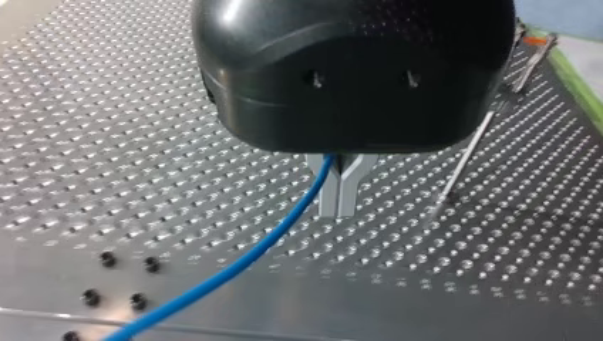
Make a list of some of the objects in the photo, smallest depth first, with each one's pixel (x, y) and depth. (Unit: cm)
small black screw: [91, 297]; 28.1 cm
small black screw: [138, 301]; 28.8 cm
small black screw: [107, 259]; 30.7 cm
small black screw: [151, 264]; 30.7 cm
metal tool: [551, 39]; 31.6 cm
metal tool: [470, 151]; 38.0 cm
small black screw: [452, 196]; 42.4 cm

